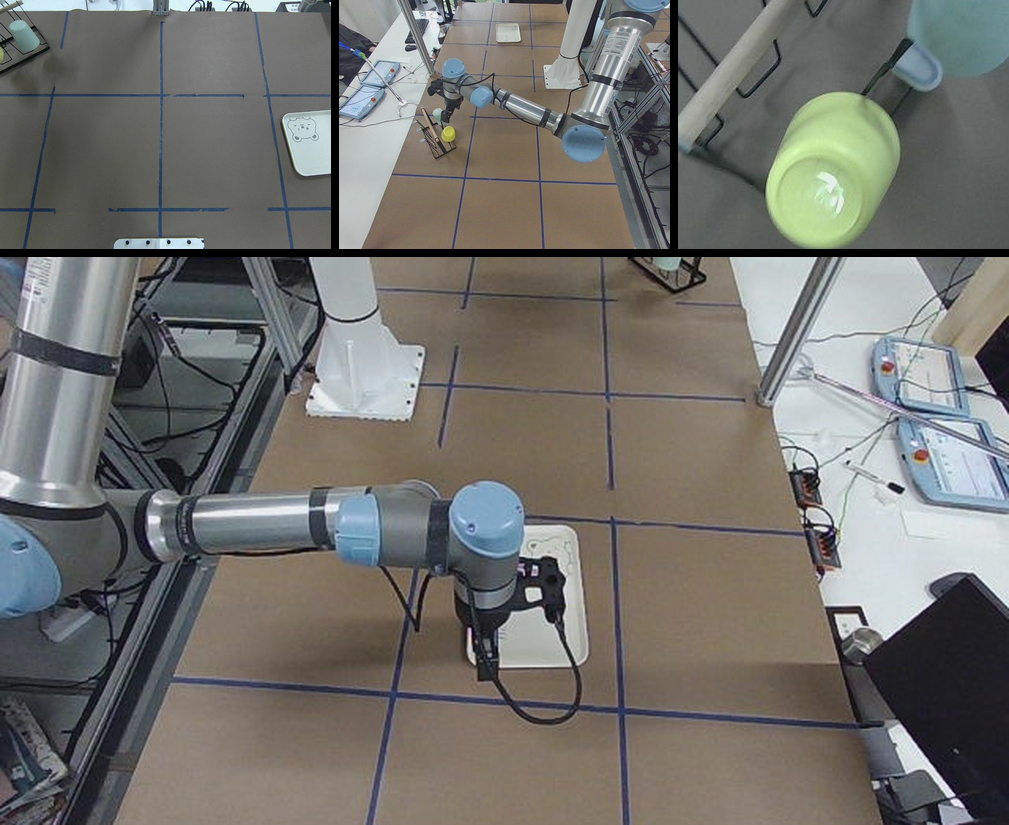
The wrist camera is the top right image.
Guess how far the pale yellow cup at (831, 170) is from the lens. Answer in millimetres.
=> Roughly 273 mm.
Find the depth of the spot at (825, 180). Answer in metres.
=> Roughly 0.275 m.
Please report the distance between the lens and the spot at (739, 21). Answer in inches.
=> Roughly 17.9 in.
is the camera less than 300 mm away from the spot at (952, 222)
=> No.
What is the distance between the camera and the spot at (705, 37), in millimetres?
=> Roughly 451 mm.
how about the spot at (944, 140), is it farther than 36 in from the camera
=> No.
